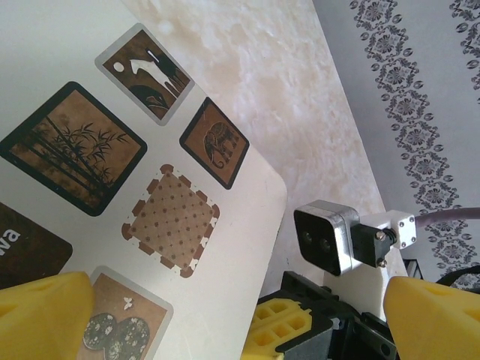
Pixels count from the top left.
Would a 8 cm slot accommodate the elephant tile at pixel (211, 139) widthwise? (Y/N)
Y

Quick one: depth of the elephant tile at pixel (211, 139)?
15.9 cm

